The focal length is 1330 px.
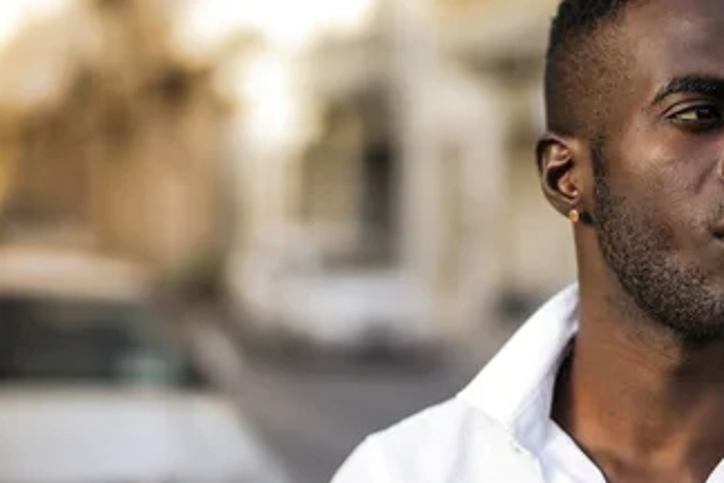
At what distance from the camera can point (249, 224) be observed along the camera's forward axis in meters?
31.5

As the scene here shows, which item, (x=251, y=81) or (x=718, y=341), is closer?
(x=718, y=341)

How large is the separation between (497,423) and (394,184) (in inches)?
934

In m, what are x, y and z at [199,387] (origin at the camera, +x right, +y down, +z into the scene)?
(-0.70, 0.64, 5.88)

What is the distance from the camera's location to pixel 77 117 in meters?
50.1

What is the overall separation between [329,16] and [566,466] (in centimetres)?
2705

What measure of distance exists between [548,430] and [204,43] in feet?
109

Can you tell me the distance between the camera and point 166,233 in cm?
3870

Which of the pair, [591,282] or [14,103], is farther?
[14,103]

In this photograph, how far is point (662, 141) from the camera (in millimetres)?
1613

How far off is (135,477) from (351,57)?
21.7 metres

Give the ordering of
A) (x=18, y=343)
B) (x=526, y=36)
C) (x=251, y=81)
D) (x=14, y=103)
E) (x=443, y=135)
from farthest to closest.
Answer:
(x=14, y=103), (x=251, y=81), (x=443, y=135), (x=526, y=36), (x=18, y=343)

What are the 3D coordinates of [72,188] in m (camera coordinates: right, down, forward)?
(-11.31, -2.07, 52.87)

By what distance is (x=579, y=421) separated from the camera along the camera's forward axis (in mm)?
1769

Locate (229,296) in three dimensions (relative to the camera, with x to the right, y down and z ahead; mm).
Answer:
(-2496, 1026, 25356)

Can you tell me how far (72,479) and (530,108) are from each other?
1496cm

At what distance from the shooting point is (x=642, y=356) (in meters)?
1.70

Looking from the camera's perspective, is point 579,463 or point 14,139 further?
point 14,139

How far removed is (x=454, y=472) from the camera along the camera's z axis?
5.45 ft

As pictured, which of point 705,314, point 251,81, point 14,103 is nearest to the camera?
point 705,314

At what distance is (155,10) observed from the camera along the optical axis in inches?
1641

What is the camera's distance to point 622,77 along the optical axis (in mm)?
1666

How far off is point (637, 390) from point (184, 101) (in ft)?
124
